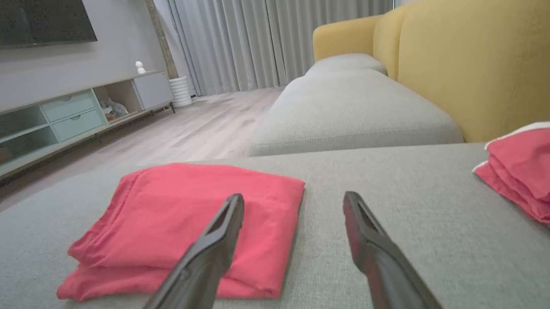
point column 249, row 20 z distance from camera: 3.5 metres
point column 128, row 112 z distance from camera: 2.7 metres
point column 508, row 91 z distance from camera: 0.5 metres
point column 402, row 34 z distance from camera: 1.3 metres
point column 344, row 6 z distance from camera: 3.1 metres
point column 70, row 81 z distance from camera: 2.3 metres
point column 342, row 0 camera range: 3.1 metres
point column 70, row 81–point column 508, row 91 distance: 2.9 metres
